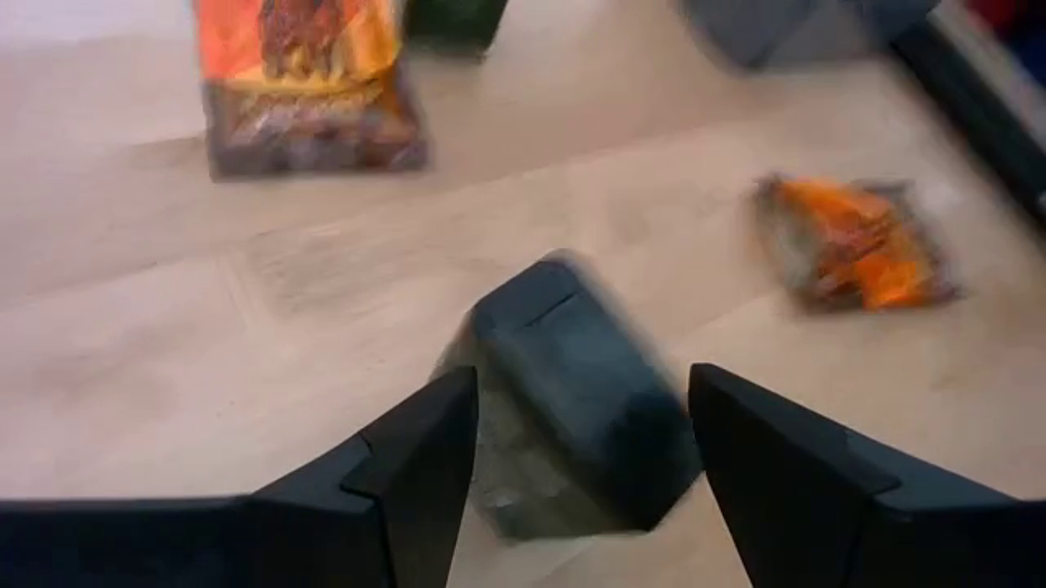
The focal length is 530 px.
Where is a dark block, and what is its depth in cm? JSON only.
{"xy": [585, 448], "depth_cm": 10.4}
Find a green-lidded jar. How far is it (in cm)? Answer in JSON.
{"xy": [463, 35], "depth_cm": 23.4}
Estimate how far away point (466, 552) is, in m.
0.165
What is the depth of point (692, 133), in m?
0.288
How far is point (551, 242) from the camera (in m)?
0.225
